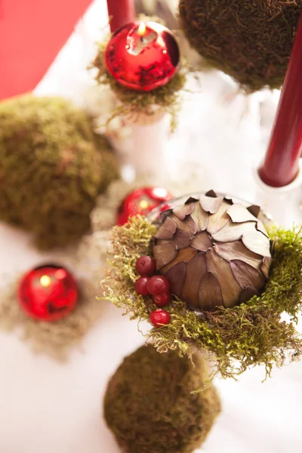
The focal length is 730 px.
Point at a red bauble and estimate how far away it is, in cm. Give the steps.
Pixel: (143, 55)
Opposite edges: (105, 56), (179, 55)
Apparent size = √((179 - 105)² + (56 - 55)²) = 74 px
True size ≈ 5.8 cm
Depth = focal length · true size / apparent size = 730 · 5.8 / 74 = 57.2 cm
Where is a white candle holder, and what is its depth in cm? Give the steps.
Pixel: (148, 142)
Opposite edges: (145, 174), (151, 115)
Apparent size = √((151 - 145)² + (174 - 115)²) = 59 px
True size ≈ 5.6 cm
Depth = focal length · true size / apparent size = 730 · 5.6 / 59 = 69.3 cm
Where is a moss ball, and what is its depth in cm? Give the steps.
Pixel: (160, 402)
Opposite edges: (104, 401), (219, 407)
Apparent size = √((219 - 104)² + (407 - 401)²) = 115 px
True size ≈ 8.8 cm
Depth = focal length · true size / apparent size = 730 · 8.8 / 115 = 55.9 cm
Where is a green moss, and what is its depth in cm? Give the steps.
Pixel: (142, 99)
Opposite edges: (92, 67), (178, 106)
Apparent size = √((178 - 92)² + (106 - 67)²) = 94 px
True size ≈ 7.9 cm
Depth = focal length · true size / apparent size = 730 · 7.9 / 94 = 61.4 cm
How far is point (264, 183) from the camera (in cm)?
58.4
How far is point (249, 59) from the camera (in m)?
0.55
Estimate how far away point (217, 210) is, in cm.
51.8
